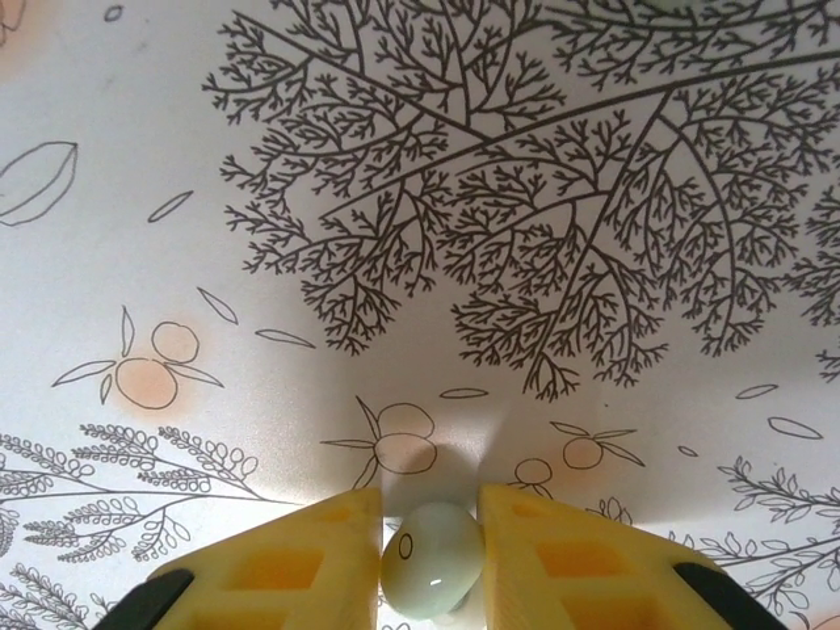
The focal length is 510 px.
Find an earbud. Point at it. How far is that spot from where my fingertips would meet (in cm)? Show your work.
Where the fingertips would meet: at (430, 509), depth ≈ 9.3 cm
Earbud: at (428, 567), depth ≈ 8.4 cm
Forward = object depth − fingertip depth = 8.4 − 9.3 = -0.9 cm
Right of the fingertips ≈ 0.0 cm
Down from the fingertips ≈ 0.6 cm
Total distance = √(forward² + right² + down²) = √((-0.9)² + 0.0² + 0.6²) = 1.1 cm
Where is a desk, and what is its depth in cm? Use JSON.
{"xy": [394, 197], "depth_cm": 7.4}
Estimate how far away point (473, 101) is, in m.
0.068
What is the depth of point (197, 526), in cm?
10.3
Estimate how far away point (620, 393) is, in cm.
8.2
